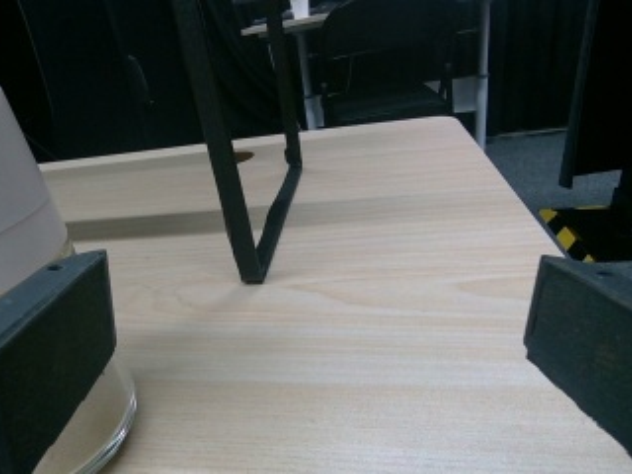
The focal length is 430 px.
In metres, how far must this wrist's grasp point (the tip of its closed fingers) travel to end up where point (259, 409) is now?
0.150

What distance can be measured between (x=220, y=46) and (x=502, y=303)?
209.9 cm

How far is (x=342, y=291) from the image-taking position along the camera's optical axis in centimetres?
31.9

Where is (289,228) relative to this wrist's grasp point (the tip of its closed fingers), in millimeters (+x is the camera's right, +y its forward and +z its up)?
(-26, 310, 15)

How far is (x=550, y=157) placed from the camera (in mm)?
2031

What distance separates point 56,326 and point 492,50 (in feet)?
7.920

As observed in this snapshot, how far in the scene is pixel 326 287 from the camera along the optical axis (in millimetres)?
325

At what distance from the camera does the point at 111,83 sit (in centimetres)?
158.0

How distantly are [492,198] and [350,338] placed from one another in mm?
236

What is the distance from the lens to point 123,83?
158.3cm

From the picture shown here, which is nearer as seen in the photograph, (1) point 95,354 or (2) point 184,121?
(1) point 95,354

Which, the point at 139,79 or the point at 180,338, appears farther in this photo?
the point at 139,79

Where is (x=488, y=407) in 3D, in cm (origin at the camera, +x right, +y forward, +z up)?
(8.5, 22.0, -8.5)

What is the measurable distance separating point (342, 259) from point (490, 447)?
184 mm

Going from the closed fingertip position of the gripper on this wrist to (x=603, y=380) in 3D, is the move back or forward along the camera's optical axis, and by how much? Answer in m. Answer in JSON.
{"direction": "back", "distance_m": 0.034}

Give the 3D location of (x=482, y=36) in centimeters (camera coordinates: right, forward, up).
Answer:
(65.9, 176.5, 79.7)

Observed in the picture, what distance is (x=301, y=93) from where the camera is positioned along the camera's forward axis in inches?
81.78

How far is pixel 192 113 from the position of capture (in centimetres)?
214.0

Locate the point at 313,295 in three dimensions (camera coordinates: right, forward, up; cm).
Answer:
(-0.3, 31.8, -4.3)

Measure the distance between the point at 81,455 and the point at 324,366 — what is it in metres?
0.133

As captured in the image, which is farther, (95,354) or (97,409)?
(97,409)

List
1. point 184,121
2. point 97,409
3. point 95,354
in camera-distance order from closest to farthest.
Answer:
1. point 95,354
2. point 97,409
3. point 184,121

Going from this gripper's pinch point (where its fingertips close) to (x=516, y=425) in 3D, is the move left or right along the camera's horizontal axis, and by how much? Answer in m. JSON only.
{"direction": "right", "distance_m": 0.095}

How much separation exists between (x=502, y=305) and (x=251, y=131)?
6.998ft

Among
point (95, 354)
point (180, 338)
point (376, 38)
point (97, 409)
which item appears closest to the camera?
point (95, 354)

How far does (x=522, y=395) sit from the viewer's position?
224 mm

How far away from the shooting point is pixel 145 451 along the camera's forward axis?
214 millimetres
